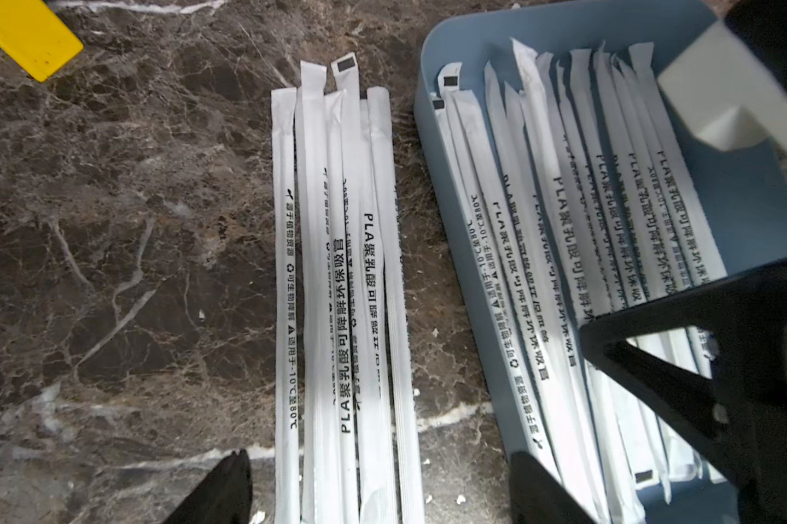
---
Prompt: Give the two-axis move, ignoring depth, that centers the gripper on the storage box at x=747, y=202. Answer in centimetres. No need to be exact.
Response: right 21 / up 2

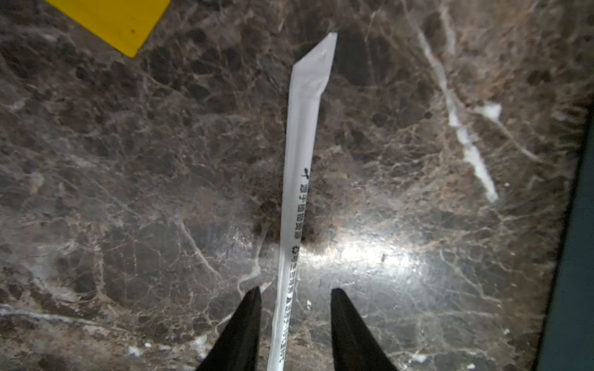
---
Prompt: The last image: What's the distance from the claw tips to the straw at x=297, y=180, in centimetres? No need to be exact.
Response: 5

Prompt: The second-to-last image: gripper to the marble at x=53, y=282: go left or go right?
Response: left

